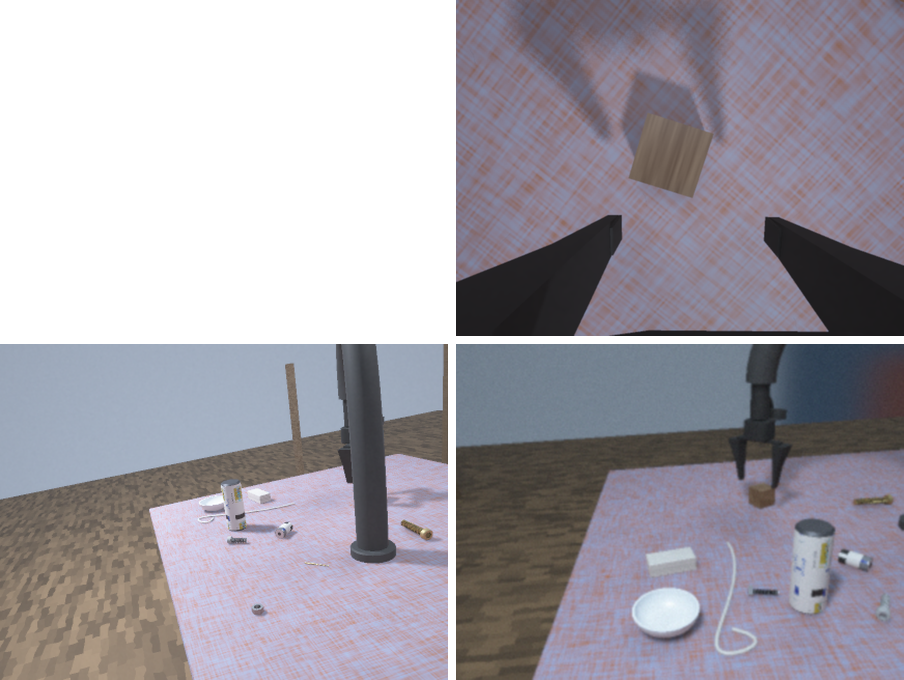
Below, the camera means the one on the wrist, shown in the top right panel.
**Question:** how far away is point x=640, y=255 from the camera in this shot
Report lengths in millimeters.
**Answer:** 218 millimetres

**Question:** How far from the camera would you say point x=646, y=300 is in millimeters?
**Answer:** 223 millimetres

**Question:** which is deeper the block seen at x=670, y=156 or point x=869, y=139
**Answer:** point x=869, y=139

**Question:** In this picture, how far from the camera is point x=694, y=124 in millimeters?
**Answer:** 204 millimetres

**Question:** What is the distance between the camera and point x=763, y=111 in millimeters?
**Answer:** 203 millimetres

